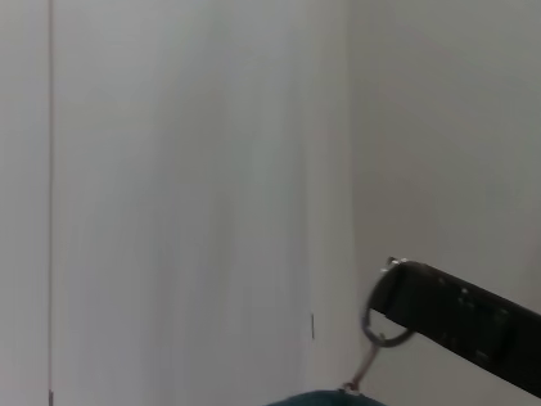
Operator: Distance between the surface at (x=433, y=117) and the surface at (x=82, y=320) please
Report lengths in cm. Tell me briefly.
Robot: Estimated: 104.9 centimeters.
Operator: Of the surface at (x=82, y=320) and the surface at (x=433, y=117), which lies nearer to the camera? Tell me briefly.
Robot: The closer one is the surface at (x=82, y=320).
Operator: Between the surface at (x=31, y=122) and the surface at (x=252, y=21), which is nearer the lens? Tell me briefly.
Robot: It looks like the surface at (x=31, y=122) is nearer.
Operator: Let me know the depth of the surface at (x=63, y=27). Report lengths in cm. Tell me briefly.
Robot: About 63.5 centimeters from the camera.
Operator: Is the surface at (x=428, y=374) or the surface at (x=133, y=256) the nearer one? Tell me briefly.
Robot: The surface at (x=133, y=256) is closest.
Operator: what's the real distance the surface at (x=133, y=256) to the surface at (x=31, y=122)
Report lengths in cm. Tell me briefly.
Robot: ~18.8 centimeters
